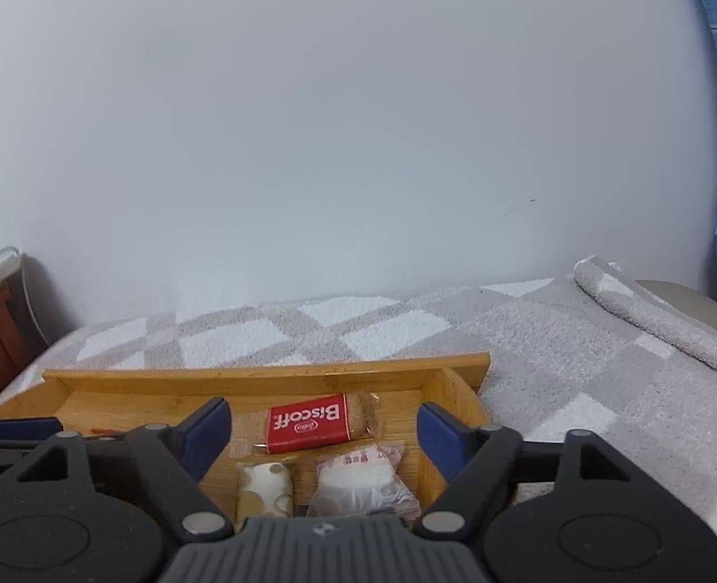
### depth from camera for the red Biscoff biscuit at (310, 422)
around 220 millimetres

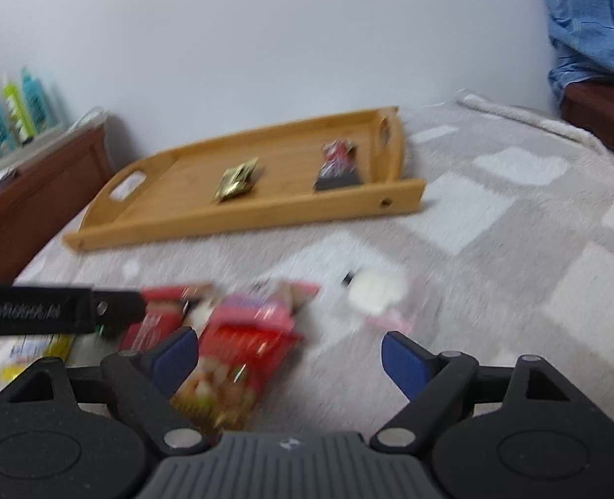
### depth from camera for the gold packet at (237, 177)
around 369 millimetres

